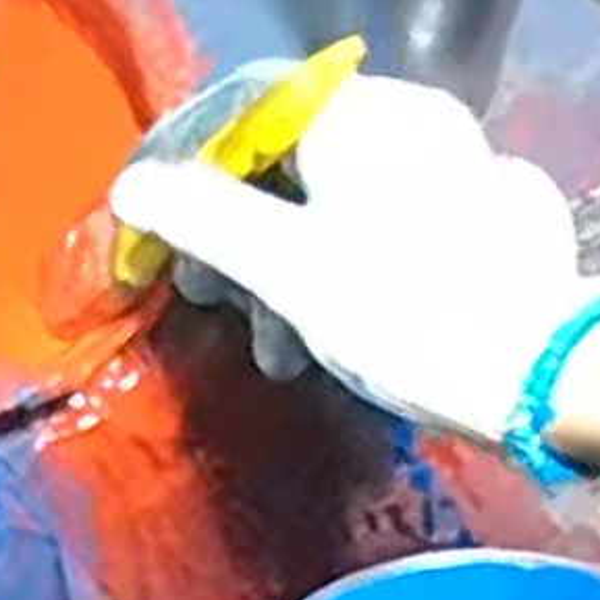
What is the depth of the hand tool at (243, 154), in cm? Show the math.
Edges: (52, 330), (355, 34)
True span across the line of sight ~ 12.3 cm
Apparent span = sqrt((355 - 52)**2 + (330 - 34)**2) = 424 px
Focal length ~ 1590 px
Distance from the camera = focal length * true span / apparent span = 1590 * 12.3 / 424 = 46.1 cm
